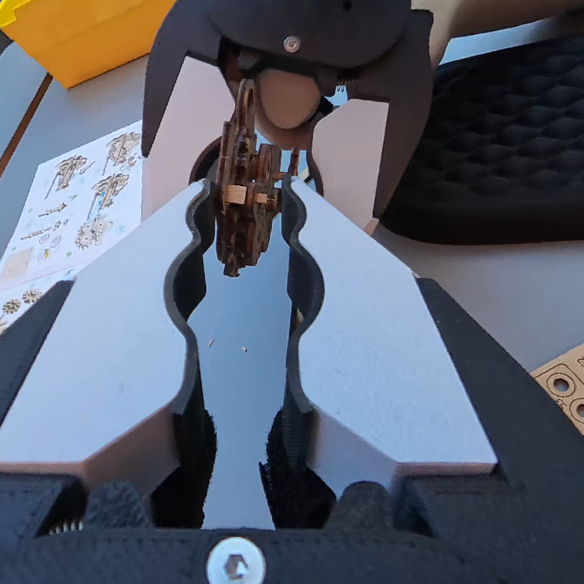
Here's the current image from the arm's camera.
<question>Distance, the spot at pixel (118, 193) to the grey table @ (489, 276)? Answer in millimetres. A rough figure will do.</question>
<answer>Roughly 279 millimetres in a straight line.</answer>
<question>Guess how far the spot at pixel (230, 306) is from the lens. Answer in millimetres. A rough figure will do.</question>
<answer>The camera is 281 millimetres from the spot at pixel (230, 306).</answer>
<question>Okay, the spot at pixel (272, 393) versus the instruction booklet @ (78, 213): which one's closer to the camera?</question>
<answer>Closer: the spot at pixel (272, 393)</answer>
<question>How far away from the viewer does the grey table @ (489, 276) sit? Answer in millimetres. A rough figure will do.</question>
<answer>About 234 millimetres from the camera.</answer>
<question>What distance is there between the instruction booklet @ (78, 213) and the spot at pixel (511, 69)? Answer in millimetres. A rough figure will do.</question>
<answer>Somewhere around 323 millimetres.</answer>
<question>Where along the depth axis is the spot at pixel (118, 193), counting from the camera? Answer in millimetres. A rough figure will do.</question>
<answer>It's roughly 375 millimetres from the lens.</answer>
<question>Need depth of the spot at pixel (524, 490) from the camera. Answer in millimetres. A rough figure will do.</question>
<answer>Around 67 millimetres.</answer>
